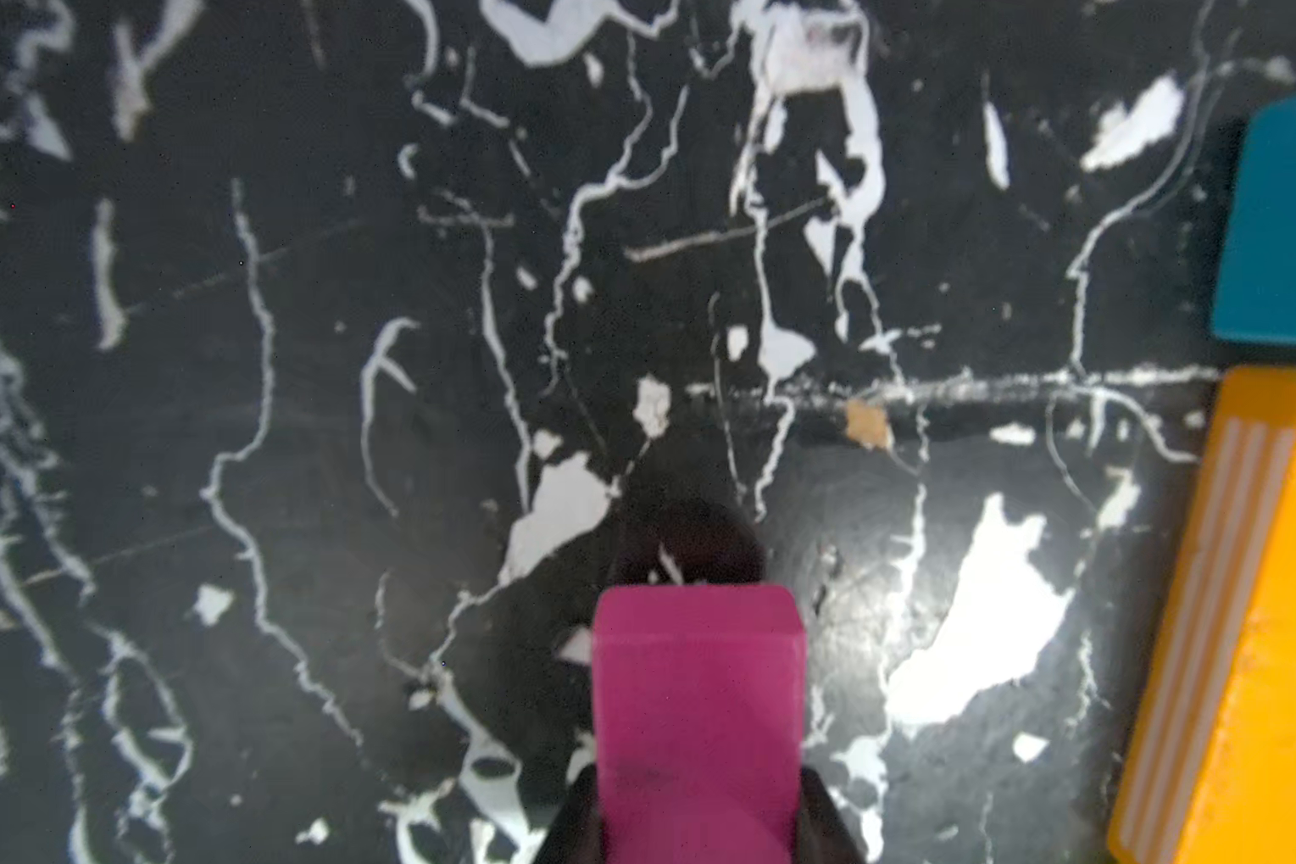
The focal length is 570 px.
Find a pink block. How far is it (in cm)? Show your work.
Location: (696, 650)
Opposite edges: (598, 791), (798, 790)
Span in pixels = √((798 - 598)² + (791 - 790)²) = 200 px
Real span ≈ 2.8 cm
Distance from the camera = focal length × real span / span in pixels = 570 × 2.8 / 200 = 8.0 cm
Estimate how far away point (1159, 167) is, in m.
0.081
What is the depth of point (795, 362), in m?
0.085
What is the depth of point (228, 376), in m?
0.081
